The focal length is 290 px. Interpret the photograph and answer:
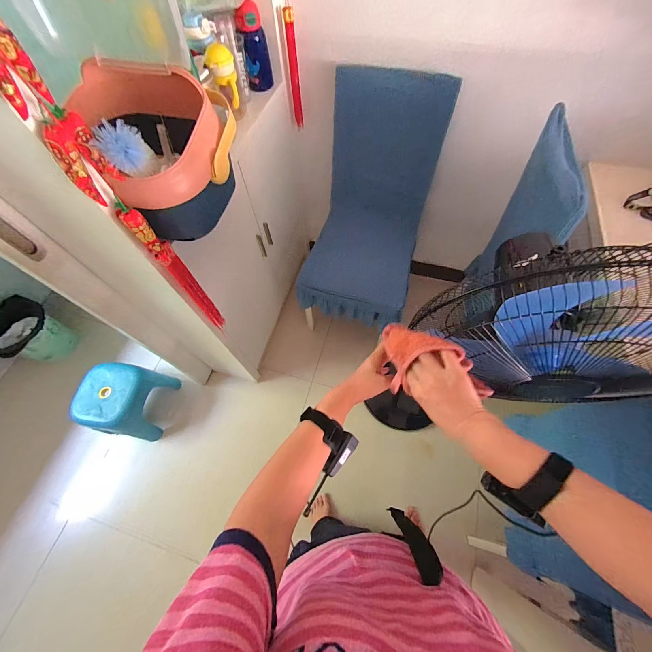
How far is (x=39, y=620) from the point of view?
1.109 metres

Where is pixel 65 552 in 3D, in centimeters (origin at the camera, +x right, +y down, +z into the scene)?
(-110.4, 96.1, 121.2)

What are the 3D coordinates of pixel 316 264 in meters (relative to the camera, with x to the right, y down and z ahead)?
(-0.043, -0.265, 1.232)

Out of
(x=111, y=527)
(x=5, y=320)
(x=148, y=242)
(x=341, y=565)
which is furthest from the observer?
(x=111, y=527)

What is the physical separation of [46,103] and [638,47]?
150.5 cm

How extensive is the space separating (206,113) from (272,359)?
109.0cm

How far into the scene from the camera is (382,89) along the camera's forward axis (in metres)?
0.942

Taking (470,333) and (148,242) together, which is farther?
(148,242)

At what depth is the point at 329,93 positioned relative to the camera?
3.586ft

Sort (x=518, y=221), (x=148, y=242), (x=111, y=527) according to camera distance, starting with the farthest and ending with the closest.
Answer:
(x=111, y=527), (x=518, y=221), (x=148, y=242)

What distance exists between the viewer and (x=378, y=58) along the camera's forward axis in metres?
1.044

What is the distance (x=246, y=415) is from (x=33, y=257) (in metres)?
1.105

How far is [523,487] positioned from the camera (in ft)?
1.008

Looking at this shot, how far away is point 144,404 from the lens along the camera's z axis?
1.205 meters

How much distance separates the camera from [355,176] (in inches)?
45.20

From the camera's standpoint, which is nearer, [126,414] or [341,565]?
[341,565]

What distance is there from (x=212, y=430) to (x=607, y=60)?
211.4cm

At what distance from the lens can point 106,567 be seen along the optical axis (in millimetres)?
1371

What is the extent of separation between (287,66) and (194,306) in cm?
84.0

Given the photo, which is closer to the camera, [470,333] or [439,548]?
[470,333]

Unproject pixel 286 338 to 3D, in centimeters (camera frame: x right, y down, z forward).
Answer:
(-20.8, 6.6, 148.8)

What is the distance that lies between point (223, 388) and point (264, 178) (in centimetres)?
99.8

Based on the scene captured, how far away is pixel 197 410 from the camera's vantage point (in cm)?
141.5
